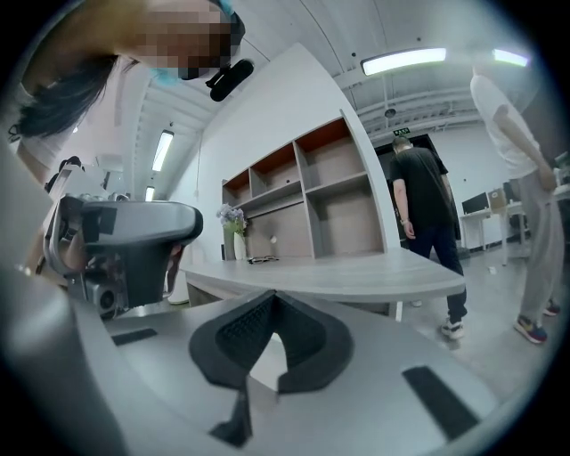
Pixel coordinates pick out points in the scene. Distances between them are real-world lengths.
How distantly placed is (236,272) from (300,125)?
0.875 m

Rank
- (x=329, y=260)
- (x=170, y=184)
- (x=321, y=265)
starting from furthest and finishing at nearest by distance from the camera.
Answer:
(x=170, y=184)
(x=329, y=260)
(x=321, y=265)

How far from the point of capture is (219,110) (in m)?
1.531

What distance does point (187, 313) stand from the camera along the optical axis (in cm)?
6.2

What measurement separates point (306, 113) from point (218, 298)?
125.8cm

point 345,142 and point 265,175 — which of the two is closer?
point 345,142

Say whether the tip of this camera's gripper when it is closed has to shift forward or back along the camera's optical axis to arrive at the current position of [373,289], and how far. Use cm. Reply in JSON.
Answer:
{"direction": "forward", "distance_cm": 3.2}

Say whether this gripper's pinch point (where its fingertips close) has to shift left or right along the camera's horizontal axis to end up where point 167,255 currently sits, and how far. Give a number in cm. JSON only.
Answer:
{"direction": "left", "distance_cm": 8.2}

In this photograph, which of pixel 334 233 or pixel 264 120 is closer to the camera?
pixel 334 233

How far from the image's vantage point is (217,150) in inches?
53.70

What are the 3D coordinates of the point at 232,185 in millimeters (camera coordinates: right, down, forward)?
(-352, -307, 921)

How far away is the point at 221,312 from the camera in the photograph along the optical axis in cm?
6.9

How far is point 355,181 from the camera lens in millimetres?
448

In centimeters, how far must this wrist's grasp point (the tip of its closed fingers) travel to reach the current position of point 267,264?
41.5

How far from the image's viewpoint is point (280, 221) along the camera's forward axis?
0.766 meters

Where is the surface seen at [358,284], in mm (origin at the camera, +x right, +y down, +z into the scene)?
(108, 79, 167)

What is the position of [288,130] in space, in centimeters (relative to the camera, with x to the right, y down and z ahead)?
(4.2, -63.7, 76.9)

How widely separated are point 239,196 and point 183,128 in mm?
2095

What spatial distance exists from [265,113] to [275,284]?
1.240 meters

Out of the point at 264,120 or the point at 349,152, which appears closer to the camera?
the point at 349,152

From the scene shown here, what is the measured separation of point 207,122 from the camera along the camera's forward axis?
5.672 feet

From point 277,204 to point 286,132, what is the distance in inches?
19.53

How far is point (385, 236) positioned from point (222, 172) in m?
1.403

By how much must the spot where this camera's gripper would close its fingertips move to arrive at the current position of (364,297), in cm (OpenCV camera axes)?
(10.2, 2.7, 2.4)

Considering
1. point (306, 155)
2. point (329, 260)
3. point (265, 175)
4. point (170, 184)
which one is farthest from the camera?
point (170, 184)

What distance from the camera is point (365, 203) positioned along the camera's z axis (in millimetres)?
500

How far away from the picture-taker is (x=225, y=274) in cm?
35.5
